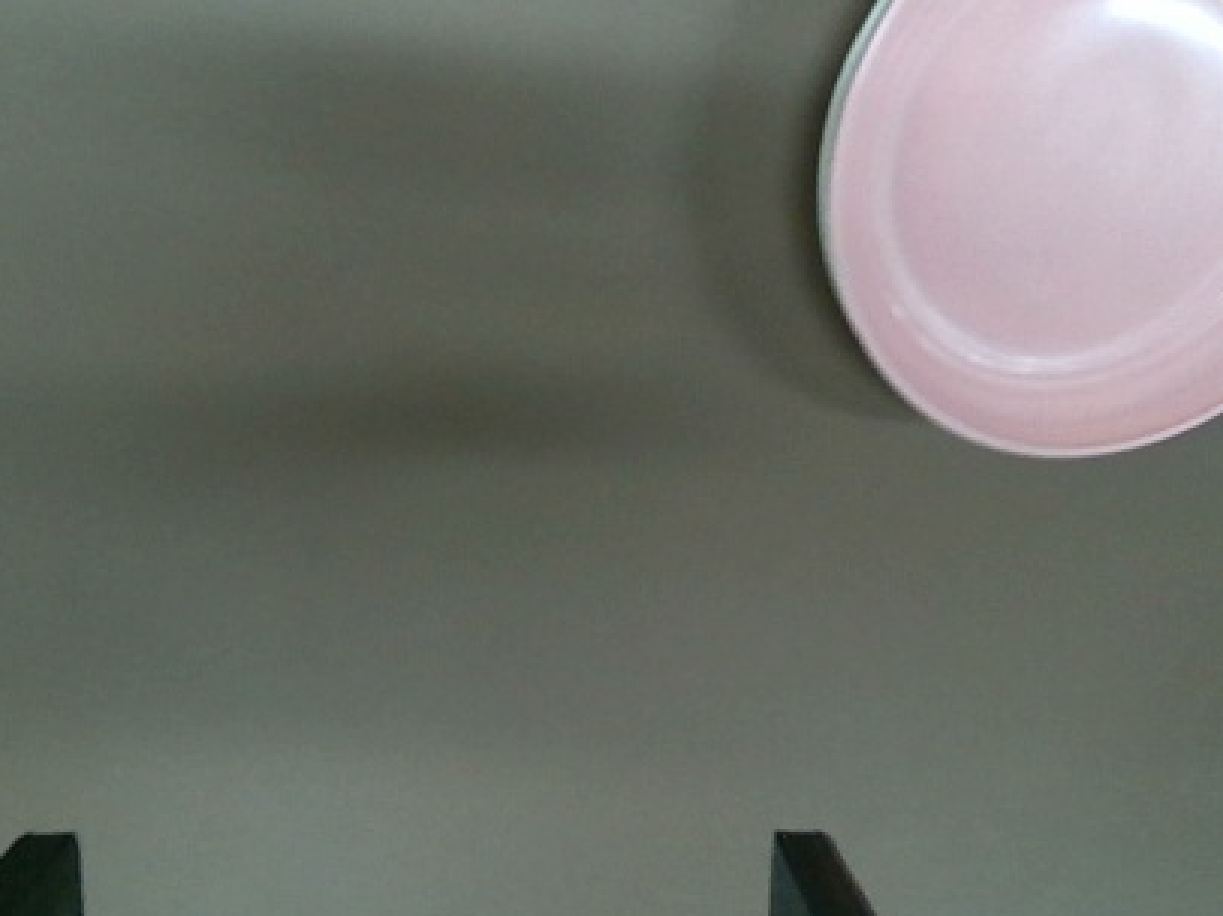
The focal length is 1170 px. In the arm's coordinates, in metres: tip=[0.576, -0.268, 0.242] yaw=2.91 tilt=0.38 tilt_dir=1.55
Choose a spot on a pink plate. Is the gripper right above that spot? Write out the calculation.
Pink plate: pixel (1128, 140)
Going straight down, the gripper lands at: (403, 277)
Gap right in the picture ~ 0.236 m
Gap up in the picture ~ 0.038 m
Picture right, in the arm's axes = (cos(yaw), sin(yaw)) = (cos(2.91), sin(2.91)) = (-0.973, 0.230)
Picture up, in the arm's axes = (-sin(yaw), cos(yaw)) = (-0.230, -0.973)
Move = gap right * picture right + gap up * picture up = 0.236 * (-0.973, 0.230) + 0.038 * (-0.230, -0.973) = (-0.238, 0.017) m
New position = tip + move = (0.576, -0.268) + (-0.238, 0.017) = (0.338, -0.251) m
Length of the move = sqrt((-0.238)**2 + 0.017**2) = 0.239 m
Lined up (within 0.02 m)? 0.239 >= 0.02, so no
